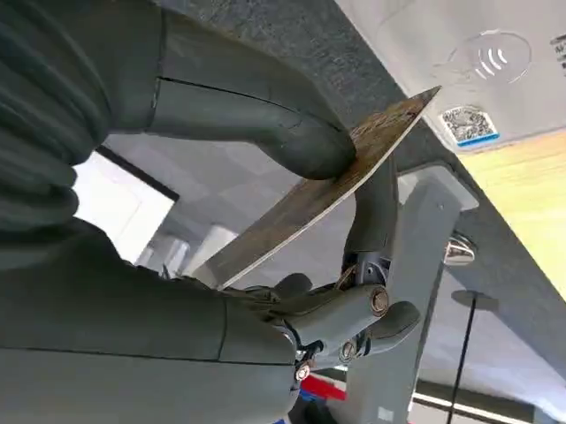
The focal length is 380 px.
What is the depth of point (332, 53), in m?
1.096
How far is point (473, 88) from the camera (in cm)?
16.5
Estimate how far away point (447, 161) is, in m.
1.404
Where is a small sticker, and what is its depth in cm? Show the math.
Pixel: (466, 119)
Edge pixels: (451, 135), (488, 115)
Size in the image = √((488 - 451)² + (135 - 115)²) = 42 px
Actual size ≈ 2.0 cm
Depth = focal length × actual size / size in the image = 380 × 2.0 / 42 = 18.1 cm
